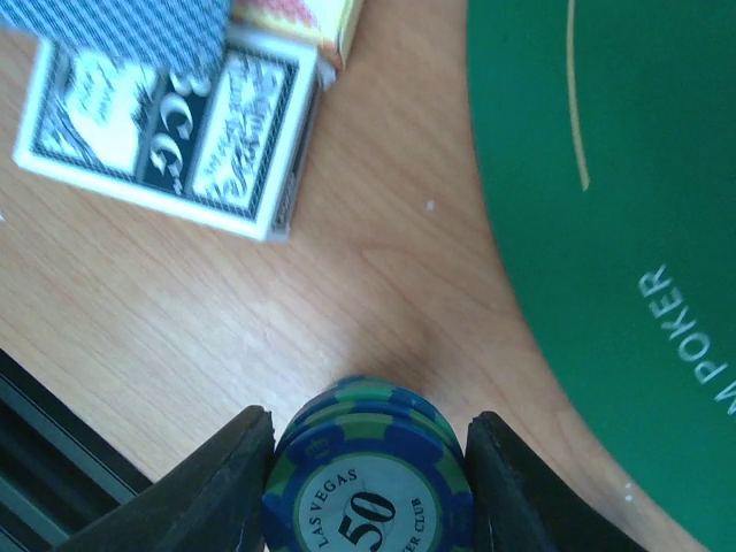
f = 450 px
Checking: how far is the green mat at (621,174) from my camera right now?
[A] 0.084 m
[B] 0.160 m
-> [B] 0.160 m
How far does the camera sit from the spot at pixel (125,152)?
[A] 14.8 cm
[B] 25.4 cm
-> [A] 14.8 cm
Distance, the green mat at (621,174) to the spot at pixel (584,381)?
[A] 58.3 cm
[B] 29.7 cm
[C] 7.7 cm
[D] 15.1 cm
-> [C] 7.7 cm
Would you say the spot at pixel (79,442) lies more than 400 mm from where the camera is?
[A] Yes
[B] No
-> [B] No
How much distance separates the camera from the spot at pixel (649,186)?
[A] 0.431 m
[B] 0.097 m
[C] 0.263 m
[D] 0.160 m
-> [D] 0.160 m
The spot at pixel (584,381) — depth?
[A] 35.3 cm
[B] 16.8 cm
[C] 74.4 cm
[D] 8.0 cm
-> [B] 16.8 cm
